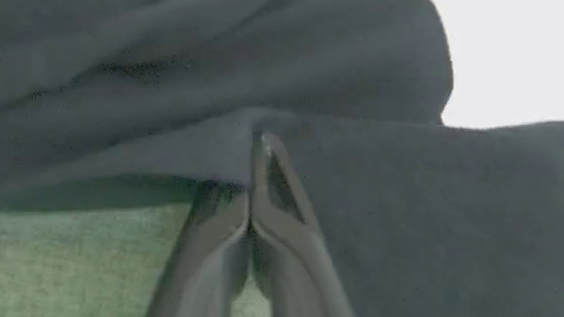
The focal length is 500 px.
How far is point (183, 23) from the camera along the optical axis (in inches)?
4.96

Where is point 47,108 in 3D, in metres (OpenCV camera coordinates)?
(-0.057, -0.012, 0.115)

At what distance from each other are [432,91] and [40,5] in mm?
112

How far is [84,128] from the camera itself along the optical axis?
0.381 feet

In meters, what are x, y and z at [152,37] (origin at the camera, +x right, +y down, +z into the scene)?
(-0.033, -0.031, 0.123)

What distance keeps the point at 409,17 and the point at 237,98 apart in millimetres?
59

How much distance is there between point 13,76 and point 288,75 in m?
0.069

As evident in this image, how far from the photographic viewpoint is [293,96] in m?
0.135

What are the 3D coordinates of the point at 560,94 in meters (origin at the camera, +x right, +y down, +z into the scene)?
(0.102, -0.024, 0.192)

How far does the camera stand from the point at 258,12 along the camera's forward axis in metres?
0.141

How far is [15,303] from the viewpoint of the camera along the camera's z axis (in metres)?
0.100

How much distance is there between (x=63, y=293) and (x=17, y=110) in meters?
0.044

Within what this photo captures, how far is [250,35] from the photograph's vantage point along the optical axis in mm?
137

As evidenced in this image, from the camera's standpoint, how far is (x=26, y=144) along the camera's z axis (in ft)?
0.368

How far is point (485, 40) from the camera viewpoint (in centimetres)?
18.7

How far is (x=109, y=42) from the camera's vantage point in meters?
0.120
